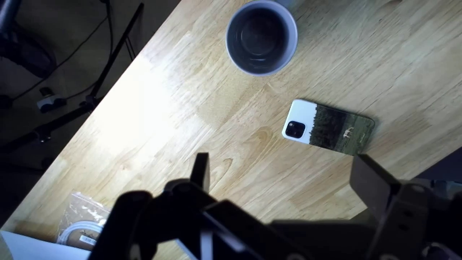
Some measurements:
(1) Grasp planning: width of the phone? Tell me briefly.
Solution: Best guess: 3.0 in.
(2) How far away does the phone sit from the point where this was shot? Tell me briefly.
Solution: Maybe 18.3 in.
(3) The phone, length end to end? Tell me briefly.
Solution: Maybe 6.1 in.
(4) Need depth of the open mug from the camera. Tell me briefly.
Solution: Estimated at 16.6 in.
